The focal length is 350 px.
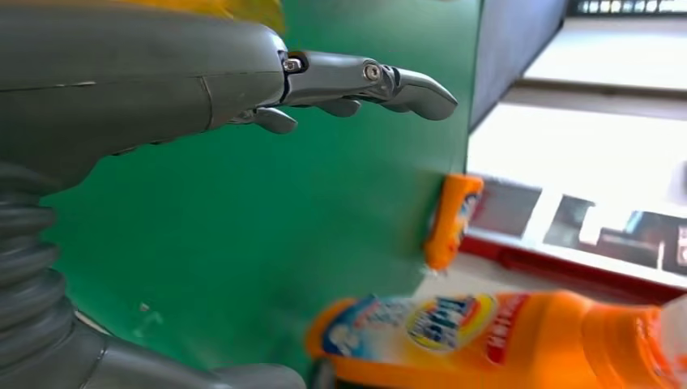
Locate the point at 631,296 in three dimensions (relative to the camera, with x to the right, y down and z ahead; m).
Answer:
(0.874, 0.318, 1.052)

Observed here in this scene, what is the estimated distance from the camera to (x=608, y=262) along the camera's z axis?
1.06 meters

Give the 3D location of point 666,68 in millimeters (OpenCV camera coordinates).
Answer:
(1257, -481, 1352)

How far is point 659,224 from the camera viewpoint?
111.4 cm

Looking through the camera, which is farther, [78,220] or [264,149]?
[264,149]

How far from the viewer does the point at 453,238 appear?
0.56 m

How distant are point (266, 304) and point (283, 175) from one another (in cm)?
12.6

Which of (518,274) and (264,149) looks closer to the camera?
(264,149)

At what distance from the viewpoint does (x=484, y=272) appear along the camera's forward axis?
3.601 ft

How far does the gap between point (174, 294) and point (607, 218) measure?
1321 millimetres

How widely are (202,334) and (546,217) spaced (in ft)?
3.80

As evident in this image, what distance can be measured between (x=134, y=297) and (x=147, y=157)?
94 millimetres

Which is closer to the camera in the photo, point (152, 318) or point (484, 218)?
point (152, 318)

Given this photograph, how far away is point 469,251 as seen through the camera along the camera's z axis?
113.5cm

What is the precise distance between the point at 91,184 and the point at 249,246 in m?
0.13

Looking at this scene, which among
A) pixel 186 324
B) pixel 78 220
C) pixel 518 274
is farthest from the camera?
pixel 518 274

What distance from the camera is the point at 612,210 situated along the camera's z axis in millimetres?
1144

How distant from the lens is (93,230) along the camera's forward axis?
0.653 ft

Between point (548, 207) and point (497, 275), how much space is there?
0.30 metres

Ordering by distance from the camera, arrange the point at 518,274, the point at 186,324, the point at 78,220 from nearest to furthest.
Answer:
the point at 78,220 → the point at 186,324 → the point at 518,274

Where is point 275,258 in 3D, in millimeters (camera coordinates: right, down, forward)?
(-64, 63, 326)

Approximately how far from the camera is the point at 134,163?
20.6cm

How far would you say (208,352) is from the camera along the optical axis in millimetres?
292
